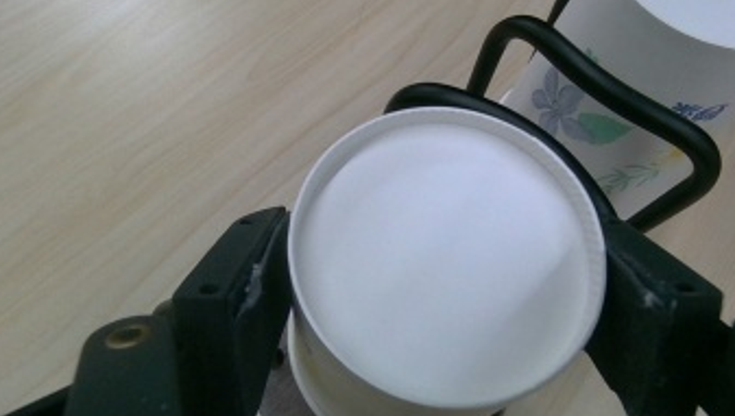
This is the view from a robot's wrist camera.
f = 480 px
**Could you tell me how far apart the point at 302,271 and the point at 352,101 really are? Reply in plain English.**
The actual distance between the point at 302,271 and the point at 352,101 is close to 19.9 cm.

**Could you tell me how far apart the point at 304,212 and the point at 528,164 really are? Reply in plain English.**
The actual distance between the point at 304,212 and the point at 528,164 is close to 4.3 cm.

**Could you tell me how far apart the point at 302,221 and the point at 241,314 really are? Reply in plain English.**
The actual distance between the point at 302,221 and the point at 241,314 is close to 2.1 cm.

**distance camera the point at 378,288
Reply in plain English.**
Relative to the camera, the point at 378,288 sits at a depth of 8.0 cm.

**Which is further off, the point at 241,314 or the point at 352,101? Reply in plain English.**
Checking the point at 241,314 against the point at 352,101, the farther from the camera turns out to be the point at 352,101.

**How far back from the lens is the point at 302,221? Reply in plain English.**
The point at 302,221 sits 8.5 cm from the camera.

